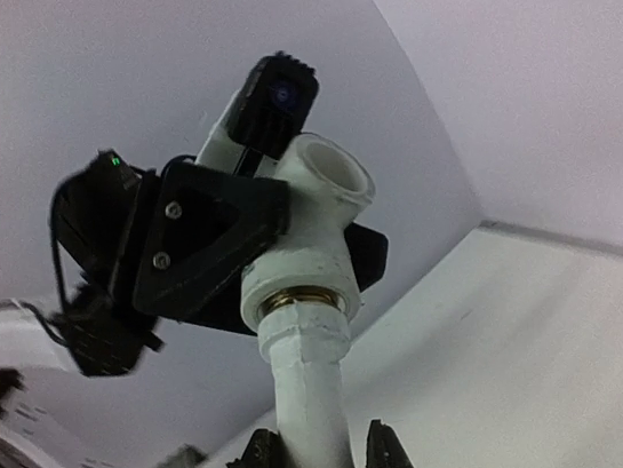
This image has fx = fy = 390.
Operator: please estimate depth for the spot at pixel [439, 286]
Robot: ~0.672m.
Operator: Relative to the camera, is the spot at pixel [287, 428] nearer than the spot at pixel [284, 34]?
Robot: Yes.
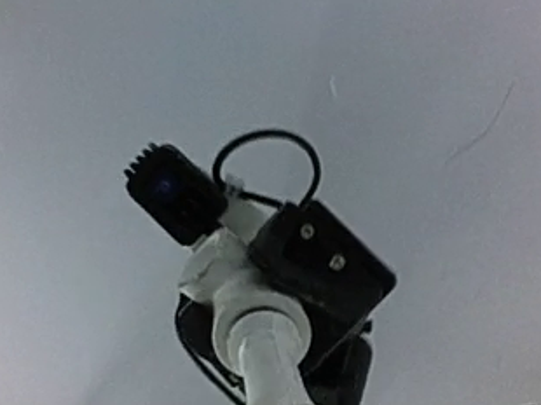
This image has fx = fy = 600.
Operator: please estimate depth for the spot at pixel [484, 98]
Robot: ~0.651m.
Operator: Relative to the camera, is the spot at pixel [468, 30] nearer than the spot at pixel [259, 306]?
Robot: No.
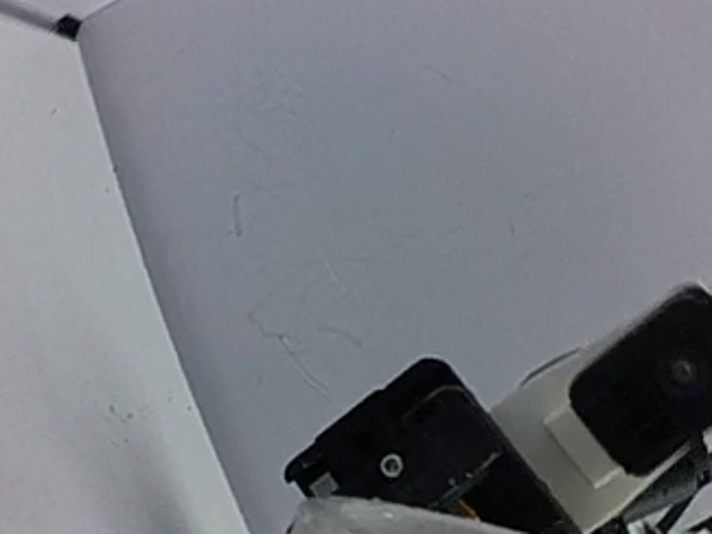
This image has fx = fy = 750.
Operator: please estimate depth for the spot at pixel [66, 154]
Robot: ~0.721m.
